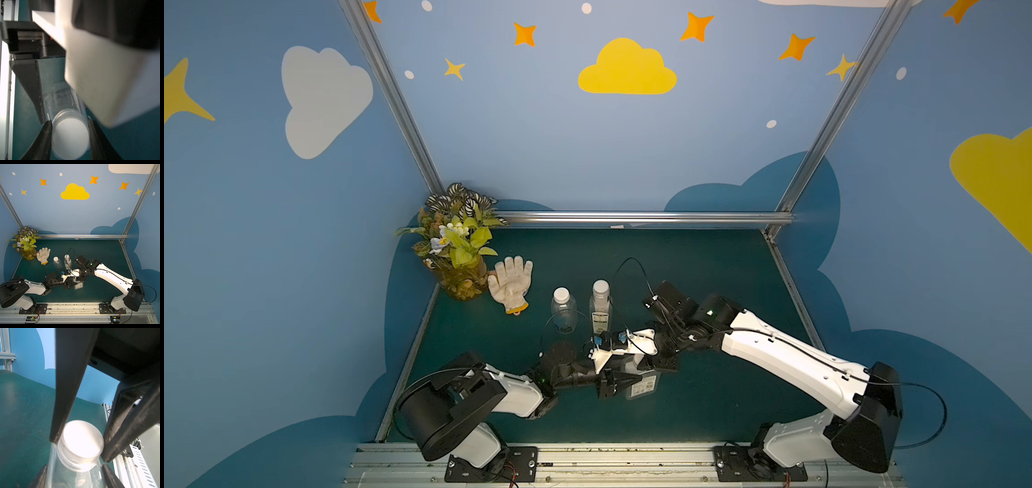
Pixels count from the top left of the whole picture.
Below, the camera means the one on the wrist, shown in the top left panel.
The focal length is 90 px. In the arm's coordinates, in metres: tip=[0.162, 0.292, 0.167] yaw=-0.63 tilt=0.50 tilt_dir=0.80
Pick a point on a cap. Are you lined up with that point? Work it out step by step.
Cap: at (71, 138)
Spot straight below the gripper: (68, 126)
Gap right in the image ≈ 0.002 m
Gap up in the image ≈ -0.006 m
Image right, in the arm's axes = (cos(yaw), sin(yaw)) = (cos(-0.63), sin(-0.63)) = (0.808, -0.589)
Image up, in the arm's axes = (-sin(yaw), cos(yaw)) = (0.589, 0.808)
Move = gap right * image right + gap up * image up = 0.002 * (0.808, -0.589) + (-0.006) * (0.589, 0.808) = (-0.002, -0.006) m
Goal = tip + move = (0.162, 0.292) + (-0.002, -0.006) = (0.160, 0.286) m
Length of the move = sqrt((-0.002)^2 + (-0.006)^2) = 0.006 m
Lined up (within 0.02 m)? 0.006 < 0.02, so yes
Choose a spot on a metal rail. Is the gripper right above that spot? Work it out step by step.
Metal rail: at (4, 83)
Spot straight below the gripper: (68, 126)
Gap right in the image ≈ -0.163 m
Gap up in the image ≈ 0.032 m
Image right, in the arm's axes = (cos(yaw), sin(yaw)) = (cos(-0.63), sin(-0.63)) = (0.808, -0.589)
Image up, in the arm's axes = (-sin(yaw), cos(yaw)) = (0.589, 0.808)
Move = gap right * image right + gap up * image up = -0.163 * (0.808, -0.589) + 0.032 * (0.589, 0.808) = (-0.113, 0.122) m
Goal = tip + move = (0.162, 0.292) + (-0.113, 0.122) = (0.049, 0.414) m
Length of the move = sqrt((-0.113)^2 + 0.122^2) = 0.166 m
Lined up (within 0.02 m)? 0.166 >= 0.02, so no
